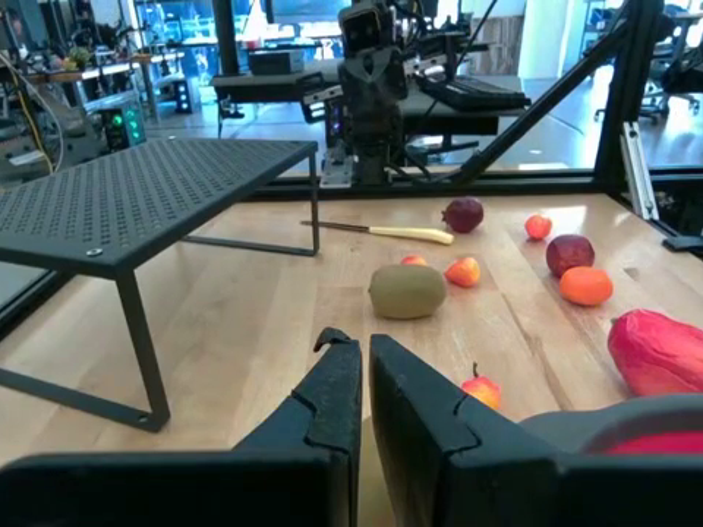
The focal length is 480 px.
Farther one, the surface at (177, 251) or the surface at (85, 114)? The surface at (85, 114)
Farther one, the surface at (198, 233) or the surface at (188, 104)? The surface at (188, 104)
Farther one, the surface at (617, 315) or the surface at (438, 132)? The surface at (438, 132)
